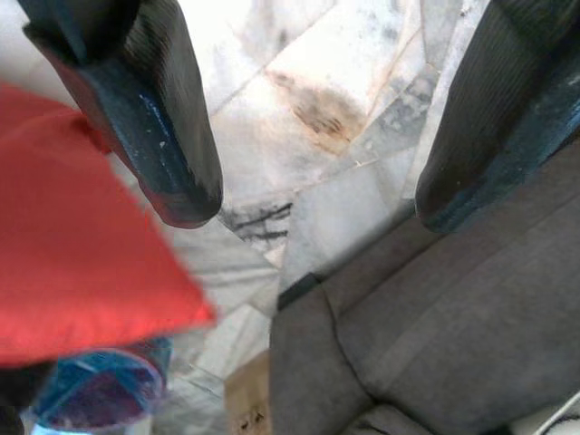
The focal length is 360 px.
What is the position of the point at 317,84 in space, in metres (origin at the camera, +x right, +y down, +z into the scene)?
(0.052, -0.287, 0.751)

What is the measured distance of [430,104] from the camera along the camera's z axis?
0.821 meters

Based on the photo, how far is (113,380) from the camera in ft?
2.722

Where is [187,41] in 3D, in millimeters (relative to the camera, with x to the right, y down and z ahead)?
(-21, -37, 72)

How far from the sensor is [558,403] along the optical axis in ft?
2.384

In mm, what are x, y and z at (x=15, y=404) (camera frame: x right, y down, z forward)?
(-295, 195, 378)

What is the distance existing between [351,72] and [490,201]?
2.452 ft

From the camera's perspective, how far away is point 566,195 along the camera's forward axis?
2.050ft

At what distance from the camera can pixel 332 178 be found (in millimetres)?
872

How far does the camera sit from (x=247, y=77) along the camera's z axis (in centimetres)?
71.7

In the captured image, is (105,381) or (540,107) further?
(105,381)

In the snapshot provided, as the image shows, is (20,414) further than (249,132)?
No

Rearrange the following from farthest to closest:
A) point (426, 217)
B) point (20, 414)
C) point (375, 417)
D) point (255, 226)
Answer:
1. point (255, 226)
2. point (375, 417)
3. point (20, 414)
4. point (426, 217)

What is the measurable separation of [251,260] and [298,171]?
27.3 centimetres

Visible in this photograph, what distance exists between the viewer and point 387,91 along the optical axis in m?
0.786

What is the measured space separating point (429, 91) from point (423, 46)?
0.099 meters

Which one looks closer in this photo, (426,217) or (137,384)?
(426,217)

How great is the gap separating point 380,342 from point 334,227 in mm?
346

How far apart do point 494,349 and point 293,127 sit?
58.1cm

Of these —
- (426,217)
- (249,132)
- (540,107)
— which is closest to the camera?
(540,107)

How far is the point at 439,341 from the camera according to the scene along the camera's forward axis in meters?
0.632

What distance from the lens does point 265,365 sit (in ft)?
3.573

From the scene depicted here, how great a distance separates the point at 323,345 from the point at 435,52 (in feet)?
2.241
